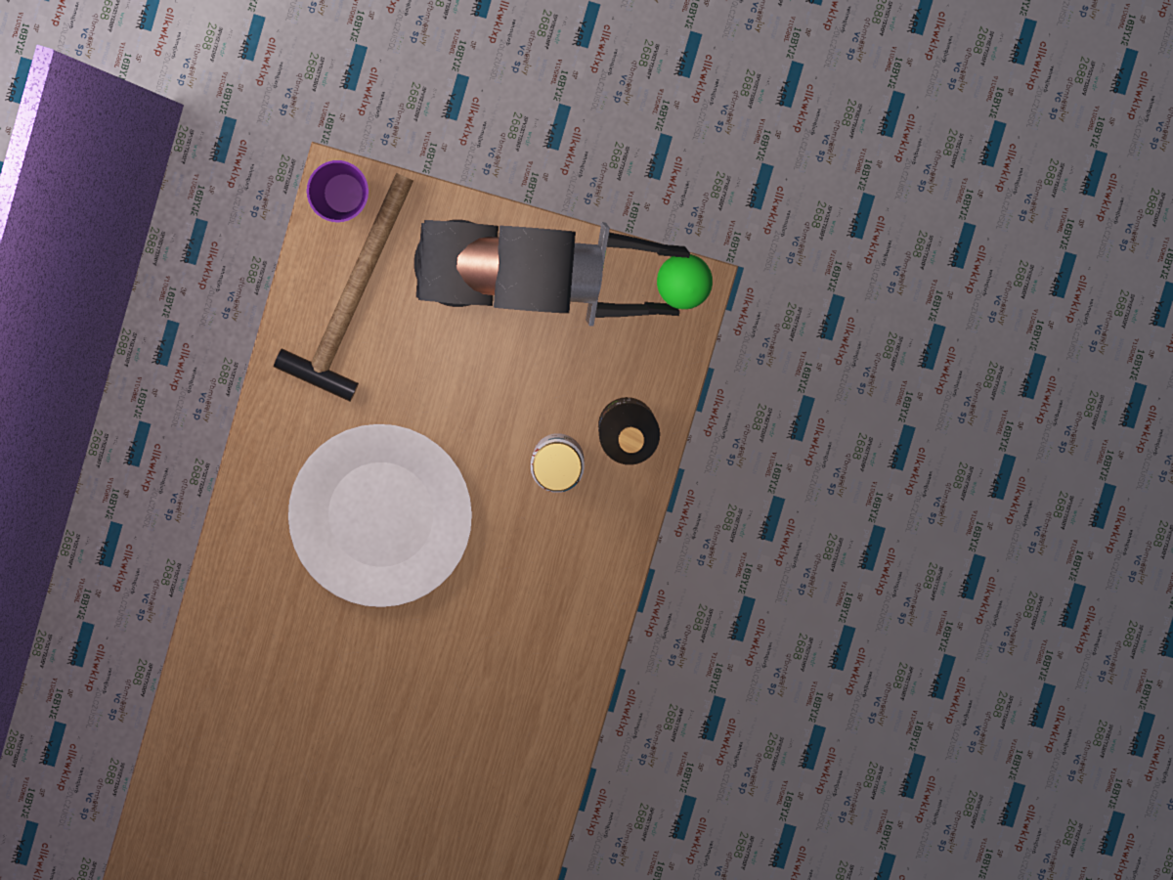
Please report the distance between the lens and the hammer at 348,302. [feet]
11.6 ft
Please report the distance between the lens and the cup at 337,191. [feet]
11.6 ft
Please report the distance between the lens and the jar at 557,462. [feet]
11.3 ft
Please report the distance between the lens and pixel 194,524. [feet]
13.8 ft
